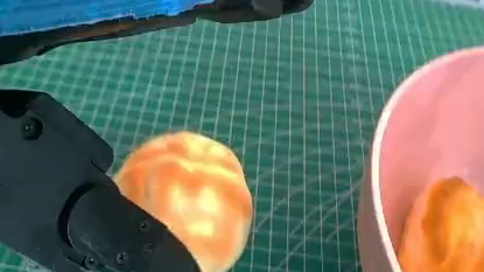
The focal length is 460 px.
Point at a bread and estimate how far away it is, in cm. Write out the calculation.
Position in the image: (184, 178)
Edges: (148, 141), (244, 245)
Span in pixels = sqrt((244 - 148)^2 + (245 - 141)^2) = 142 px
Actual span ≈ 6.9 cm
Depth = focal length * actual span / span in pixels = 460 * 6.9 / 142 = 22.4 cm
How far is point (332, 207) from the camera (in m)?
0.268
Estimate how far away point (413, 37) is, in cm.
36.8
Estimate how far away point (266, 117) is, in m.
0.303
